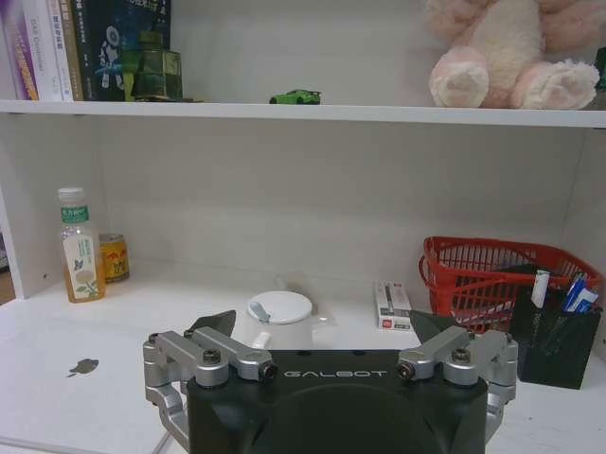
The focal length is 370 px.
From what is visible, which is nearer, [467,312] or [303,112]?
[303,112]

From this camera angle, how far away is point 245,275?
808 mm

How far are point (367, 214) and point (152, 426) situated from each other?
1.704 feet

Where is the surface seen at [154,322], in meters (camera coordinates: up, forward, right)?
(-0.149, 0.618, -0.249)

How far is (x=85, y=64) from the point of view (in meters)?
0.581

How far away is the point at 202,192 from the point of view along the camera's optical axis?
0.808 meters

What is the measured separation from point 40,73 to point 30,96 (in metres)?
0.047

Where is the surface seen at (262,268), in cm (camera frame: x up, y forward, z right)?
(-7.9, 82.9, -9.3)

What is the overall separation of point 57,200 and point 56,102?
0.808 feet

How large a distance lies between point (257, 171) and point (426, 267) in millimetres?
396

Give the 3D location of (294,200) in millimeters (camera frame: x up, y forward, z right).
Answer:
(65, 772, -22)

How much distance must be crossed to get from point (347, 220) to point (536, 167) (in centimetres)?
35.5

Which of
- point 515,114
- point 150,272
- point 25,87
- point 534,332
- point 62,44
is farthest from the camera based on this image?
point 150,272

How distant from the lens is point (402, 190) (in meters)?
0.723

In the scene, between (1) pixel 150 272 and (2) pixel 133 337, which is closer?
(2) pixel 133 337

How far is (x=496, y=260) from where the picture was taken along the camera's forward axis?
0.714 meters

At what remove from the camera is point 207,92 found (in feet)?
2.439

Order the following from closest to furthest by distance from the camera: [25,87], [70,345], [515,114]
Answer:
[515,114] < [70,345] < [25,87]

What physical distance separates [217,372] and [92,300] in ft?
2.168

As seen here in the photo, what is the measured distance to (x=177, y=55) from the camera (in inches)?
25.17

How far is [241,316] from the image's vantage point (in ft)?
2.105

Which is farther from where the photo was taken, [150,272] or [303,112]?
[150,272]

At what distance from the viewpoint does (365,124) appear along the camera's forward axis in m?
0.701
